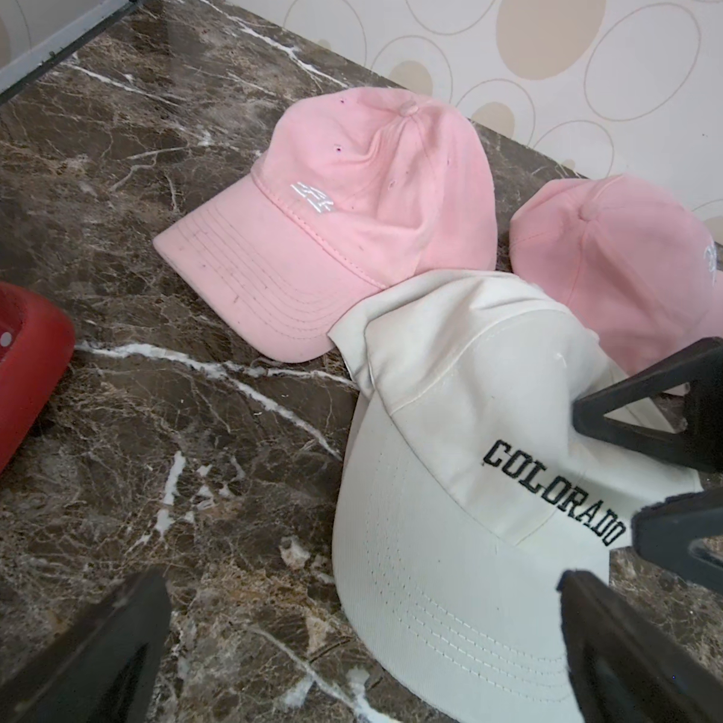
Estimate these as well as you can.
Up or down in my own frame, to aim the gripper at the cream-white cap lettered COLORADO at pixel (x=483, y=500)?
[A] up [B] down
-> [B] down
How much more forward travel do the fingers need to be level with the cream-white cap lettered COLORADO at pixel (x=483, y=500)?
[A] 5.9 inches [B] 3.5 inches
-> [B] 3.5 inches
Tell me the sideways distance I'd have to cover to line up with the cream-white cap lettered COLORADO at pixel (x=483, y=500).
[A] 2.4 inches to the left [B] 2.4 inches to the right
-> [B] 2.4 inches to the right
